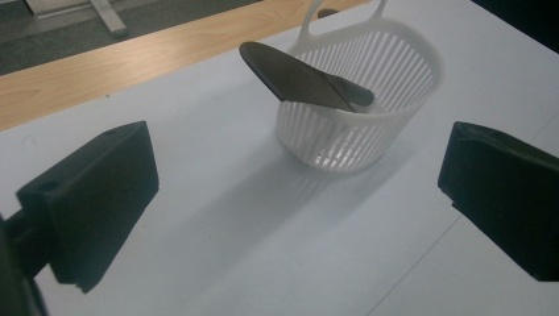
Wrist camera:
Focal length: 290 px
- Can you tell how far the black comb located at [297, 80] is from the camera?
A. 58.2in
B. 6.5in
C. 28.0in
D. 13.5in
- B
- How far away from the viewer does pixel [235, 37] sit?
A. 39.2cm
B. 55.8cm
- A
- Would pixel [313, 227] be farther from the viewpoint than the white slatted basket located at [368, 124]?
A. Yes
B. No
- A
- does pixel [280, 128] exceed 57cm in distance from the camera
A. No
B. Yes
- A
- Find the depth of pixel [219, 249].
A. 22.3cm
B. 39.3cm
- A
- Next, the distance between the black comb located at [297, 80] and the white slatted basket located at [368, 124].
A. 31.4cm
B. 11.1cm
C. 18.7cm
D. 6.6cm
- D
